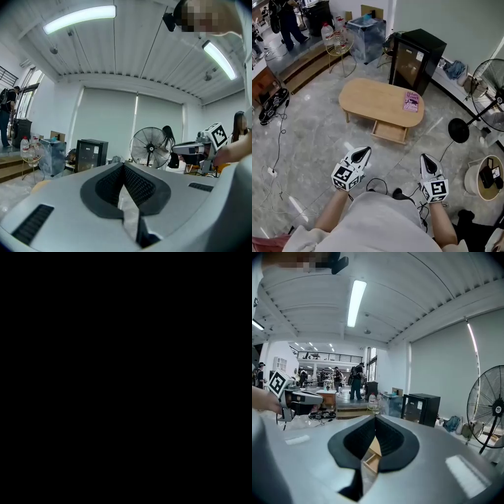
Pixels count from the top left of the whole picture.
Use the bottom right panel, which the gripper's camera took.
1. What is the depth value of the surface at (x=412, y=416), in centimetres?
96.4 centimetres
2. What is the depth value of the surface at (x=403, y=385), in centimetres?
227.0 centimetres
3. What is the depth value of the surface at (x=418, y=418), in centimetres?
88.3 centimetres
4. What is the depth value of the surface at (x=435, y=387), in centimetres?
151.4 centimetres
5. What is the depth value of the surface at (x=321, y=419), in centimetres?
162.2 centimetres
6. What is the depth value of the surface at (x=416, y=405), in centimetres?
94.0 centimetres
